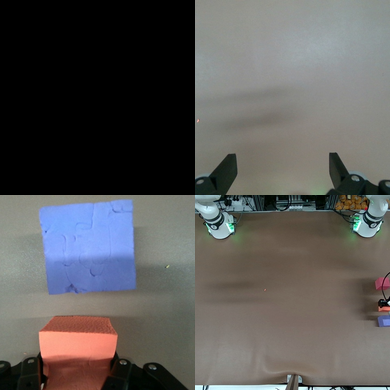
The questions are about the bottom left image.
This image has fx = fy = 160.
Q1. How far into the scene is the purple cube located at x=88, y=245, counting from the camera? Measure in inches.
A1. 4.0 inches.

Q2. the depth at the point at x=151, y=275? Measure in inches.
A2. 6.6 inches.

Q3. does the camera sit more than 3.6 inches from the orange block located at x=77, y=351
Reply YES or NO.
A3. YES.

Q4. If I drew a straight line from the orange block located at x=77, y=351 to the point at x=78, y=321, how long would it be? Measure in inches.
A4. 1.4 inches.

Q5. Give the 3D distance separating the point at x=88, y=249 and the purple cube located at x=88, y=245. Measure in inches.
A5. 0.1 inches.

